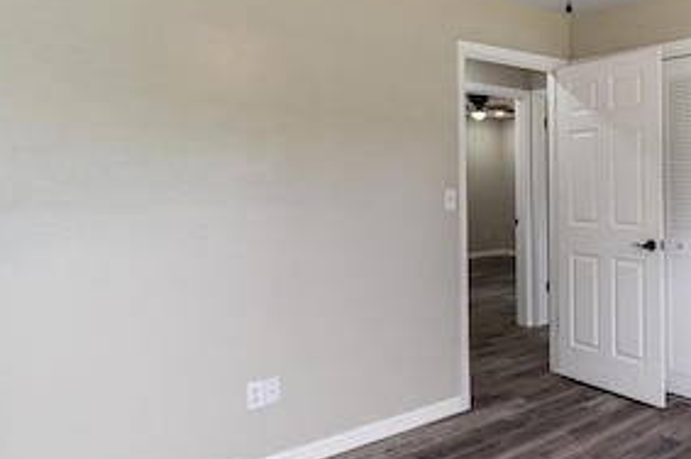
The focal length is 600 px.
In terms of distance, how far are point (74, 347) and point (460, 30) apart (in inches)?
95.4

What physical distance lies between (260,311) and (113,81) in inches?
45.5

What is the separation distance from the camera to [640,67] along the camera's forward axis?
127 inches

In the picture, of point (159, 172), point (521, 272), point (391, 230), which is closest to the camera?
point (159, 172)

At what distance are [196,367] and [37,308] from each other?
633 millimetres

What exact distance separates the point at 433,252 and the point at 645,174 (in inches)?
53.3

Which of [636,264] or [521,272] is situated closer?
[636,264]

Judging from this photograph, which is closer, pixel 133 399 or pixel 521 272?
pixel 133 399

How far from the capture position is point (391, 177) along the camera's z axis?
3.32 metres

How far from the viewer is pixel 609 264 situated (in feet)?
11.6

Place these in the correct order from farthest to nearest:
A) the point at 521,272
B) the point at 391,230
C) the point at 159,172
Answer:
the point at 521,272, the point at 391,230, the point at 159,172

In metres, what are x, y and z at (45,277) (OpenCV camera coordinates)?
(-1.04, 0.15, 2.69)

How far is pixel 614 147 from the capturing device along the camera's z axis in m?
3.44

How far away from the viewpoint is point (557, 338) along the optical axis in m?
4.01

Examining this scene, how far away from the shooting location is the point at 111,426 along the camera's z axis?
2.83 meters

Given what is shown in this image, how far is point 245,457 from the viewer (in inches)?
121

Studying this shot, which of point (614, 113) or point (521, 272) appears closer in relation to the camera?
point (614, 113)

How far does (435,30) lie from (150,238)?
1.82m

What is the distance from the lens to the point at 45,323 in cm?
270

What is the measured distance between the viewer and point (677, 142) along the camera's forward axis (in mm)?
3258

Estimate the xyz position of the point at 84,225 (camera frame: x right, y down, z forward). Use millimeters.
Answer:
(-937, -36, 2721)

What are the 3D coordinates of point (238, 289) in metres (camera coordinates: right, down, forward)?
(-0.42, 0.25, 3.00)

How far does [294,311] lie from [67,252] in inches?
37.4
